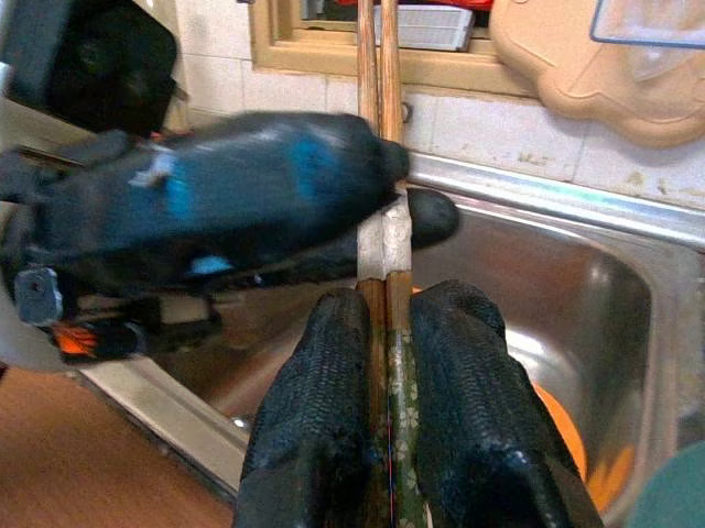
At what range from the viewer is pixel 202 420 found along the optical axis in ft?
0.818

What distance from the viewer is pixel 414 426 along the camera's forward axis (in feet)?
0.268

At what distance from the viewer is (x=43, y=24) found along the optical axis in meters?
0.119

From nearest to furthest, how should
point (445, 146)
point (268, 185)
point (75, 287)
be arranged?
1. point (268, 185)
2. point (75, 287)
3. point (445, 146)

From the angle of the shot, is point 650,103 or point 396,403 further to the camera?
point 650,103

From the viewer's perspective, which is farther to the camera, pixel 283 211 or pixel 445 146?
pixel 445 146

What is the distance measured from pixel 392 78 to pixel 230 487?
19.6 cm

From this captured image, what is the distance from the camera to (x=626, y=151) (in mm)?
476

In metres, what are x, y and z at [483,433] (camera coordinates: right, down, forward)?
(0.017, 0.023, 0.057)

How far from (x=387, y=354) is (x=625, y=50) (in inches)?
18.97

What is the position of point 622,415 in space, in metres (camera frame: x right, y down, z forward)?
(0.182, 0.104, 0.291)

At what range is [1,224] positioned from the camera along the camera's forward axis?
0.106 metres

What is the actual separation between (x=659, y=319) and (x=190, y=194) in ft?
1.216

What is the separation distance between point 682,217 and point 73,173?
54.0 centimetres

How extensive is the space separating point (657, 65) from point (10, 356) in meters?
0.534

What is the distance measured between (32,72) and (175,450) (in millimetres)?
191

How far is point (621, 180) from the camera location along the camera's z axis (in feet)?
1.601

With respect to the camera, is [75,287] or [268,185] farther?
[75,287]

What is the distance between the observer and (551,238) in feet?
1.524

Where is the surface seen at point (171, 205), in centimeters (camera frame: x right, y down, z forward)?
(-3.0, -0.9, 7.4)

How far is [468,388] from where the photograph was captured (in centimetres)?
6.3

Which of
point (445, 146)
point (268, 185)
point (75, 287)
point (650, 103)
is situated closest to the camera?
point (268, 185)

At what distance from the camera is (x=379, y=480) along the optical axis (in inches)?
3.05
